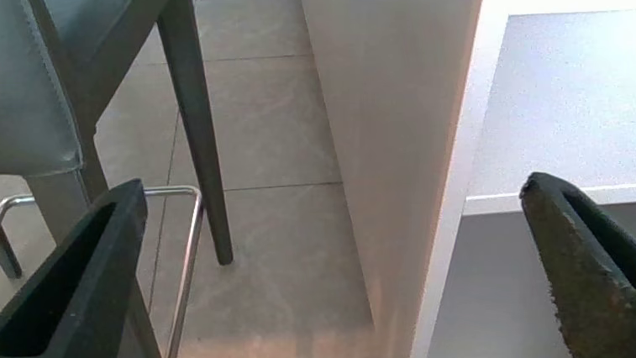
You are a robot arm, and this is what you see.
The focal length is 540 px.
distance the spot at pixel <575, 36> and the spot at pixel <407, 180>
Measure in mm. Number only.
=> 279
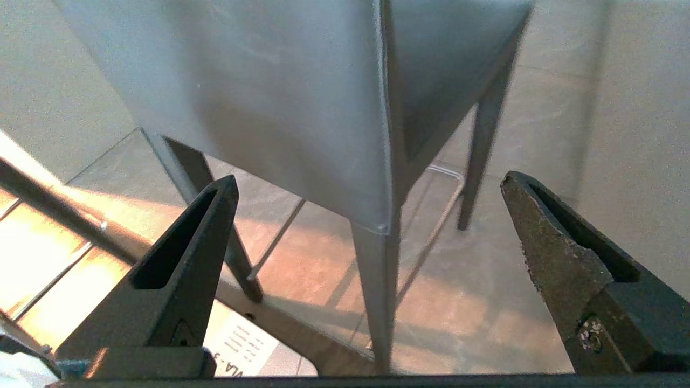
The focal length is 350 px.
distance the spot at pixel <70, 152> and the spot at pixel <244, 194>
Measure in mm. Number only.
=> 631
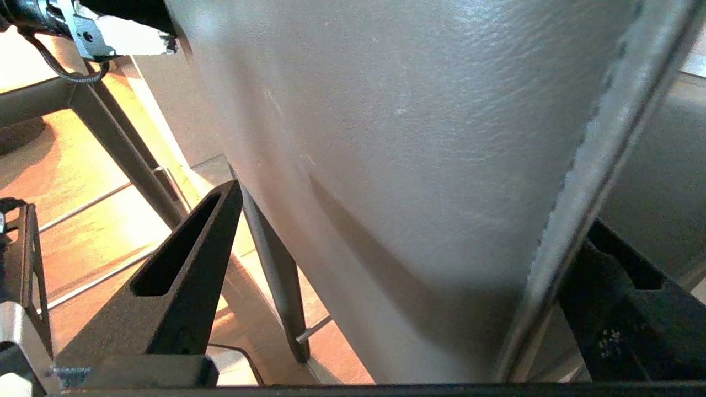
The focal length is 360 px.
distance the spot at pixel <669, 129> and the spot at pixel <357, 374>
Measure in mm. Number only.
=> 655
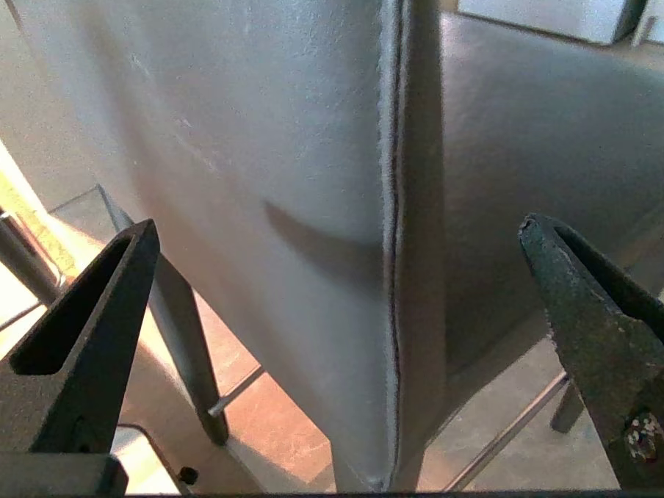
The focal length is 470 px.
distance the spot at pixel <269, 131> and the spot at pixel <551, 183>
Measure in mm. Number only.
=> 238
